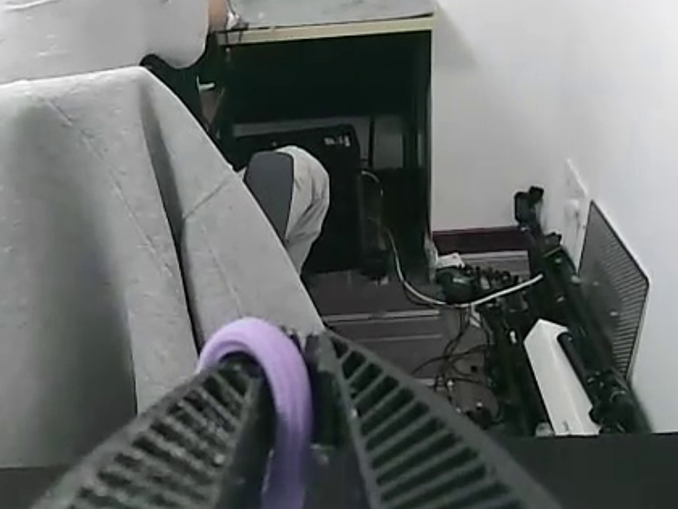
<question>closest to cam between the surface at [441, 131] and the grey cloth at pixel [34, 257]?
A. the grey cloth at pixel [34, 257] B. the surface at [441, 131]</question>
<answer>A.</answer>
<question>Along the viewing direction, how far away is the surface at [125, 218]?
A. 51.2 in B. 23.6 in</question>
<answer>B.</answer>
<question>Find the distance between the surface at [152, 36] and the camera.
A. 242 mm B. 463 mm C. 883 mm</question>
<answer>C.</answer>
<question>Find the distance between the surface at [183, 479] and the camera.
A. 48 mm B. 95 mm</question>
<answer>B.</answer>
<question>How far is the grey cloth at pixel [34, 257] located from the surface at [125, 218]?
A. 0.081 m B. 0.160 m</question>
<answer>A.</answer>
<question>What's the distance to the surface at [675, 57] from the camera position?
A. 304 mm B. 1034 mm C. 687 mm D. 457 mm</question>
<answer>B.</answer>
